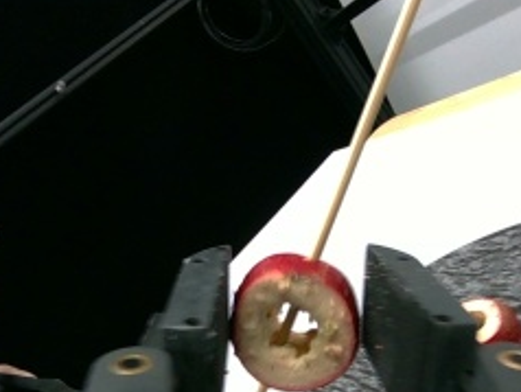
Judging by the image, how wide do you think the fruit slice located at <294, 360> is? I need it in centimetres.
about 2.2 centimetres

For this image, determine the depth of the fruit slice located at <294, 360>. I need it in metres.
about 0.083 metres

